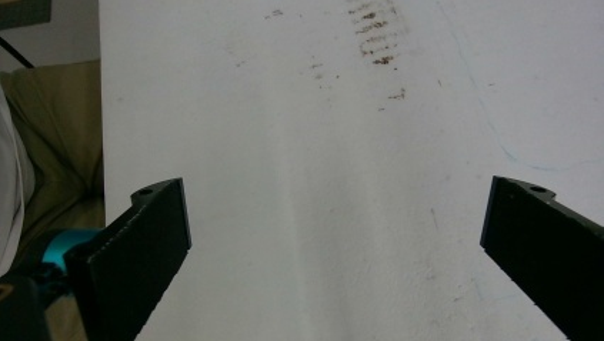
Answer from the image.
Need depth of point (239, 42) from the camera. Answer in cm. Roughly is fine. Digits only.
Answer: 27
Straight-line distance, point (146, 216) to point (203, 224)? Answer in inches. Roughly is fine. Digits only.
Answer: 6
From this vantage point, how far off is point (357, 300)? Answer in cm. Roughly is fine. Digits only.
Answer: 21
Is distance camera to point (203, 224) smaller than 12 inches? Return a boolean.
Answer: True
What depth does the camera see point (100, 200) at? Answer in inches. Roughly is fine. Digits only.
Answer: 16
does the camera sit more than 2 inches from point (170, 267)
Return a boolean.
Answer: True
